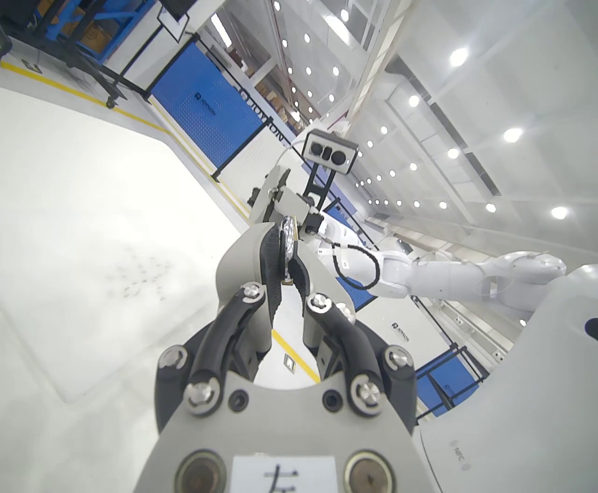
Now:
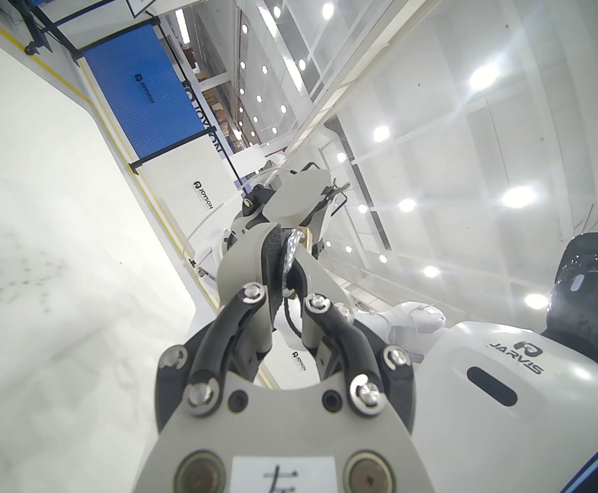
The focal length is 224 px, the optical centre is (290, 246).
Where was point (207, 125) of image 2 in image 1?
[265, 118]
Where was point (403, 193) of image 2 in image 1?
[505, 121]
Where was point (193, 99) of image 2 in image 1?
[247, 98]
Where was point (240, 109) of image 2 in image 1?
[292, 89]
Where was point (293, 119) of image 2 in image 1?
[349, 78]
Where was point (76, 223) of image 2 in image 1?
[173, 232]
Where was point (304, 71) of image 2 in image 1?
[348, 21]
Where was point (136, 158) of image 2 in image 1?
[215, 168]
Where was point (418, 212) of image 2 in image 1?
[530, 141]
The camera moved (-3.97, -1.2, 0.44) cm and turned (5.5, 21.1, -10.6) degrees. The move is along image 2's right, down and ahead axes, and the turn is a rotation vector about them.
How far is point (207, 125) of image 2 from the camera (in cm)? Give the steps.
Same point in image 1: (265, 118)
Lens distortion: small
Corrected for the turn = (265, 118) rotated by (-5.5, -21.1, 10.6) degrees = (203, 125)
Shift in x = 203 − 207 = -4 px, too small to triangulate
Estimated depth ≈ 288.6 cm
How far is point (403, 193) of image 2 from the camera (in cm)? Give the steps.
Same point in image 1: (505, 121)
Lens distortion: too large to triangulate
Estimated depth ≈ 526.0 cm
